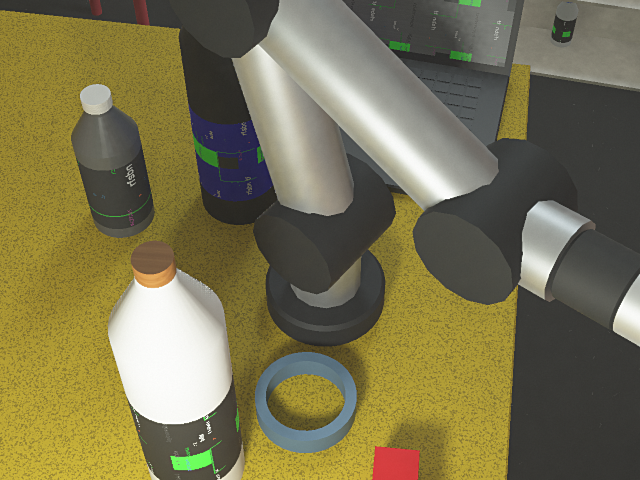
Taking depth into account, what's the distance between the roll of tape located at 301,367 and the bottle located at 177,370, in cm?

Around 27.2 cm.

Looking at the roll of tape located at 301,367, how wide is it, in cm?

That'd be about 9.5 cm.

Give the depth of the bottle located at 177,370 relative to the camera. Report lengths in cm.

About 74.3 cm from the camera.

